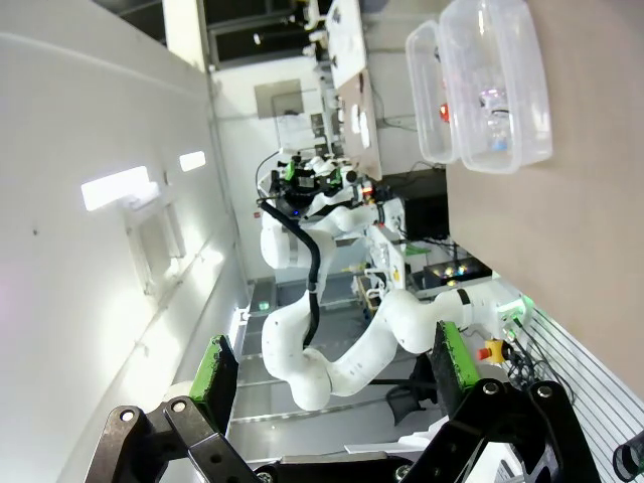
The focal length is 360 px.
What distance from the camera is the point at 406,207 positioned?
2.02 m

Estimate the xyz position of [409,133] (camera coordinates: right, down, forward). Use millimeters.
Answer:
(695, -926, 2792)

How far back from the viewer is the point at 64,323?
181.7 centimetres

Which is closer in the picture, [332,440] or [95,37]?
[95,37]

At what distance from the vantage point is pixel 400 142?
280.1 centimetres

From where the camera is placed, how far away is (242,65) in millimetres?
5696

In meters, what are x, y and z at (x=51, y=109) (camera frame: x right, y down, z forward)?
(-1.807, -0.930, 1.837)

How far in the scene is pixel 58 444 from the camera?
1460mm

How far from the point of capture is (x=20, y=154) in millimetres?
1553

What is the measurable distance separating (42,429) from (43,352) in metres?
0.44

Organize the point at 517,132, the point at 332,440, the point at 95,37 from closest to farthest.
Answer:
the point at 517,132 < the point at 95,37 < the point at 332,440

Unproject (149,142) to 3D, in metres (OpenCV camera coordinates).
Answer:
(-1.769, -1.085, 3.352)

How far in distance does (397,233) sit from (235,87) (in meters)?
4.88

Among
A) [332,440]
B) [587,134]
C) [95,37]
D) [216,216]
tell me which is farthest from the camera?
[216,216]

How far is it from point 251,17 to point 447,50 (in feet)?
20.02

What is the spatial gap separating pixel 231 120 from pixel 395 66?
4.01 metres

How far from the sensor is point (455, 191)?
1004mm

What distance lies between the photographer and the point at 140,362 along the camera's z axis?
2.56 meters

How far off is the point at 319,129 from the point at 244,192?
1.69 metres

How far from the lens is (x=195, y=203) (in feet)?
14.60

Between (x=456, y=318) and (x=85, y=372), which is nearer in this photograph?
(x=456, y=318)

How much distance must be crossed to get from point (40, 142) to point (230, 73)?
460.7 cm

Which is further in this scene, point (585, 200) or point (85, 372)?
point (85, 372)
